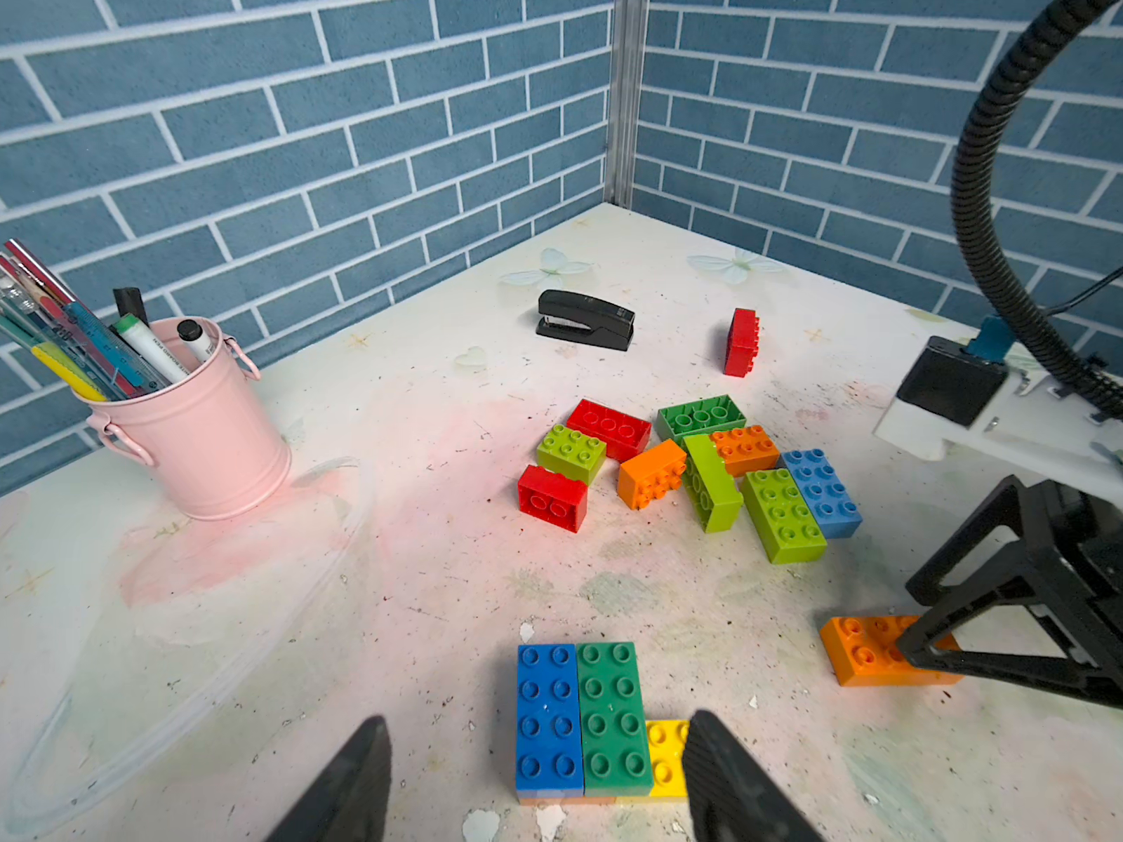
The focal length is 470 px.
How far is the blue brick at [115, 74] away from the green brick at [616, 756] (centimetres)? 55.0
How far should the jaws open to grab the green brick at [616, 756] (centimetres)? 3.1
depth from camera for the blue brick at [115, 74]
Answer in centimetres. 35.5
Which of the orange brick at [869, 662] and the green brick at [616, 756] is at the front, depth-wise? green brick
